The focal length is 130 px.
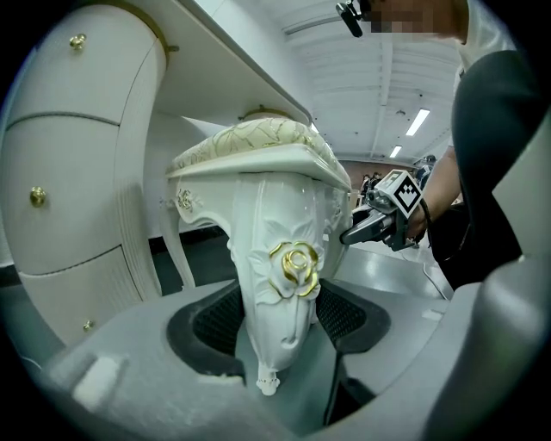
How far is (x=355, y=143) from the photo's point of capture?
4276mm

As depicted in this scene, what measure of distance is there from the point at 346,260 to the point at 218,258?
72.6 cm

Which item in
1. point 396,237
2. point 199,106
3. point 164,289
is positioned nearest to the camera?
point 396,237

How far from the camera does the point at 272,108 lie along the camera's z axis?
0.479 m

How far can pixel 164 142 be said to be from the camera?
1.595ft

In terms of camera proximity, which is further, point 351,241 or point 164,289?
point 164,289

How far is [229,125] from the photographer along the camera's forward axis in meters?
0.664

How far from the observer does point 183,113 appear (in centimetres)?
47.8

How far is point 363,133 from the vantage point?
10.990 ft

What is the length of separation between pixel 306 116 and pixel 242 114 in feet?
1.055

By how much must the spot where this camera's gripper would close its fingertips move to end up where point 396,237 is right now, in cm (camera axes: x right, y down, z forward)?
(24.3, -1.3, 10.2)

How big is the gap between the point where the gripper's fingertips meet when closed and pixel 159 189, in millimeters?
772

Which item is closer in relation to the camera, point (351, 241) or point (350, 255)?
point (351, 241)

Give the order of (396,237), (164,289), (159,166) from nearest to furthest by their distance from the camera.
(396,237) < (164,289) < (159,166)

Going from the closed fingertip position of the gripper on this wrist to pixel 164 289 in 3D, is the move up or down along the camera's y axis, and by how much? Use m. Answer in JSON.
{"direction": "down", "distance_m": 0.243}

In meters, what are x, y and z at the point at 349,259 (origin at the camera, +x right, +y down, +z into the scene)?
(0.441, 0.249, 0.694)

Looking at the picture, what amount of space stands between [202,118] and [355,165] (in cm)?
640.9

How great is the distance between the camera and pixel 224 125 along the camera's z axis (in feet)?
2.168

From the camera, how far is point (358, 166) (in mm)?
5124

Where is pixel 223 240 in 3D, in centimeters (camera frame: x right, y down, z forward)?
(-36.1, 15.6, 84.9)

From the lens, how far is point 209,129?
67.1 cm

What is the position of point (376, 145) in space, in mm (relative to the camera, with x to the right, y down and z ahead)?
(3882, -2819, 3878)

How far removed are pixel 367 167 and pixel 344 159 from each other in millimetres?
1101

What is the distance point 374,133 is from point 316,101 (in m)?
2.307

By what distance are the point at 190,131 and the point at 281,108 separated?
1.710ft

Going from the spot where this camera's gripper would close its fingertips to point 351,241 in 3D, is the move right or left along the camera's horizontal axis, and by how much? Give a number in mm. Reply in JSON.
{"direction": "right", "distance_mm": 132}
